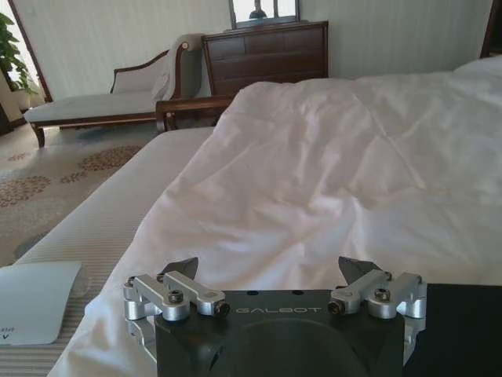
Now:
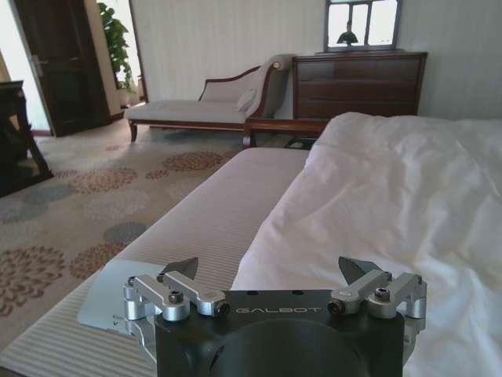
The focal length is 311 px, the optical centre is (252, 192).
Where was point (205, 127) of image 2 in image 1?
[121, 120]
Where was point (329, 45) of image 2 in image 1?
[237, 21]
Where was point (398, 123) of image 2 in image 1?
[302, 87]
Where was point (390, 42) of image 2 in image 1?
[294, 14]
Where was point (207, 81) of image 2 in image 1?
[116, 71]
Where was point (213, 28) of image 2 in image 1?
[112, 13]
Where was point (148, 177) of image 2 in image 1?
[63, 181]
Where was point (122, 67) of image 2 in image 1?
[14, 65]
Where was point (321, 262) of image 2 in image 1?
[214, 218]
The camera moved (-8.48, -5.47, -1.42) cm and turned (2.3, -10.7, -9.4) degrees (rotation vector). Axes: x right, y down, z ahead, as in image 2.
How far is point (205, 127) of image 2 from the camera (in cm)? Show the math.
Match in image 1: (121, 120)
Lens distortion: small
Without the rotation = (121, 120) rotated by (-2.3, 10.7, 9.4) degrees = (197, 122)
Shift in x = 197 - 205 = -8 px, too small to triangulate
Depth ≈ 324.4 cm
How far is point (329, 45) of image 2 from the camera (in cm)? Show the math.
Match in image 1: (237, 21)
Lens distortion: small
Without the rotation = (237, 21) rotated by (-2.3, 10.7, 9.4) degrees = (322, 39)
Shift in x = 322 - 329 = -7 px, too small to triangulate
Depth ≈ 318.0 cm
